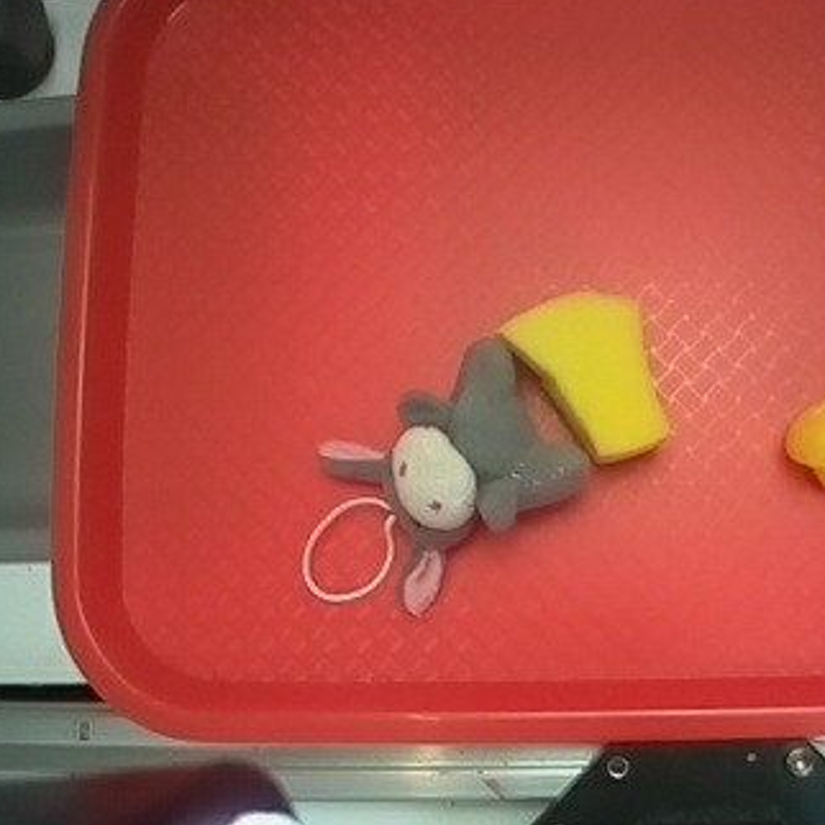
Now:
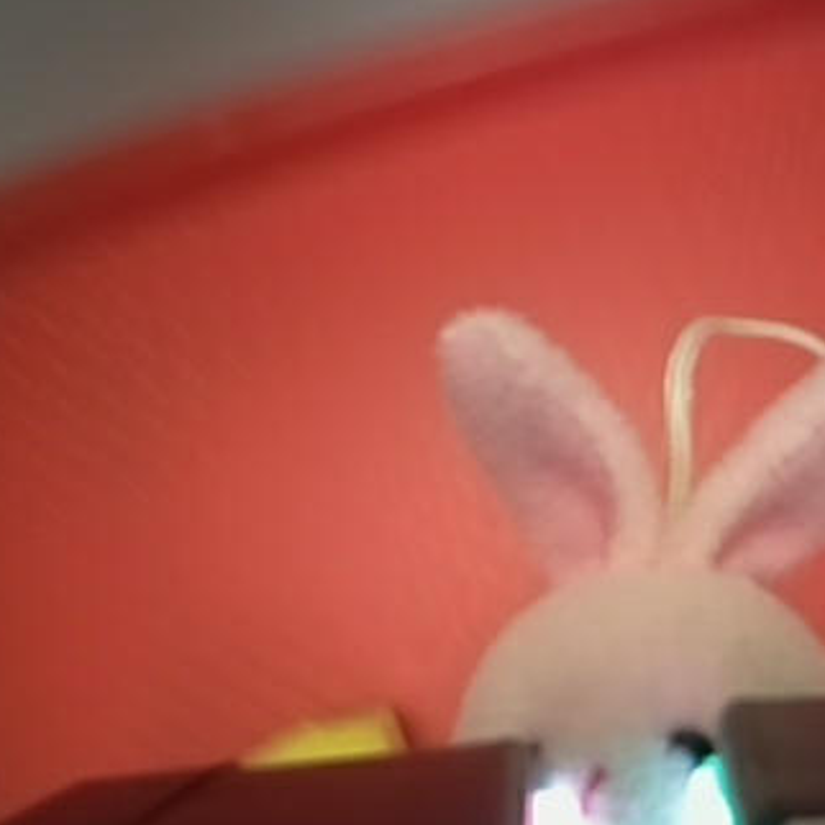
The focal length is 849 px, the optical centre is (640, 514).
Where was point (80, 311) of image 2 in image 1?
[473, 8]
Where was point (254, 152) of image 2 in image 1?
out of view
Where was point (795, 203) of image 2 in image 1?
out of view
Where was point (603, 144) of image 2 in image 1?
out of view
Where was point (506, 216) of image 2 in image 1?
[788, 30]
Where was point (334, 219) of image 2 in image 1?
out of view
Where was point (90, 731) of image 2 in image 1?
[406, 290]
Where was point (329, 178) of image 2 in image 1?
out of view
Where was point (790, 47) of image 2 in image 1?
out of view
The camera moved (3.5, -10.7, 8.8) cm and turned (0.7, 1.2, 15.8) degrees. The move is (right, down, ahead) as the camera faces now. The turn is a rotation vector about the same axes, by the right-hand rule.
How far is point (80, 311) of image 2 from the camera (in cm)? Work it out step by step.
Match in image 1: (473, 8)
Lens distortion: too large to triangulate
Depth by eye: about 22.3 cm
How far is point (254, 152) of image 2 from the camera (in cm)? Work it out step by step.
Match in image 1: out of view, so can't triangulate
Depth by eye: about 22.7 cm
